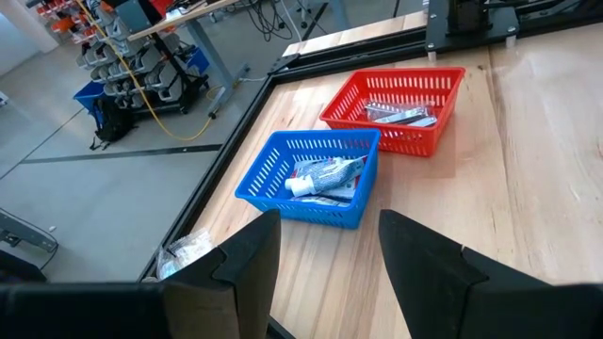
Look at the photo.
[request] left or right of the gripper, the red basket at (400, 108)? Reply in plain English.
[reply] Right!
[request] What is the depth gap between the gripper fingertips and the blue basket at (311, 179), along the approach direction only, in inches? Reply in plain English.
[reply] 9.5 in from the fingertips.
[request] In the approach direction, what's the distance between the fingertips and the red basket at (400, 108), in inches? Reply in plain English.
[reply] Around 13.4 in to go.
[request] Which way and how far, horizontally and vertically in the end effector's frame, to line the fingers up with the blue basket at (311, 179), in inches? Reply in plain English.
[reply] It's 0.1 in to the left and 3.0 in down.
